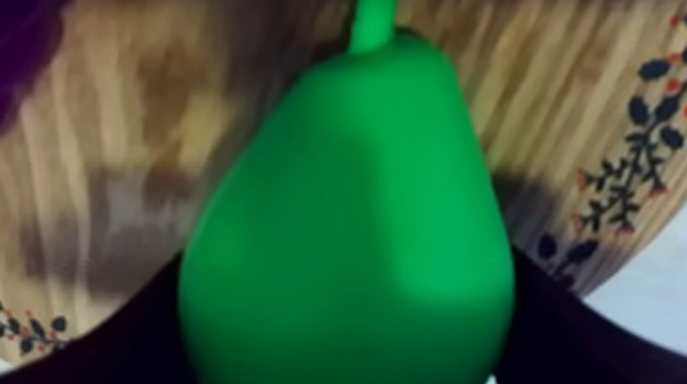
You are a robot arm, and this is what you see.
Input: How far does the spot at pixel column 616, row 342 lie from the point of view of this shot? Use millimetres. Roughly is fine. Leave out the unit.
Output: 86
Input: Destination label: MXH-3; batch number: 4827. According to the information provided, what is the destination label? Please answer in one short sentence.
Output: The destination label is MXH-3.
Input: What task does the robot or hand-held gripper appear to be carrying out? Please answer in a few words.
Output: Handling an object over a surface
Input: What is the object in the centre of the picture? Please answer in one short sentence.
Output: It is a green pear, which appears to be artificial.
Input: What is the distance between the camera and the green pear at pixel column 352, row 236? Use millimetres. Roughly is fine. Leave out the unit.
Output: 94
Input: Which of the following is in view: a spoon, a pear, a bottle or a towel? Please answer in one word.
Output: Pear
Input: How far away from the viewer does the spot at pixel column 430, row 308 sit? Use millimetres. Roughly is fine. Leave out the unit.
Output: 95
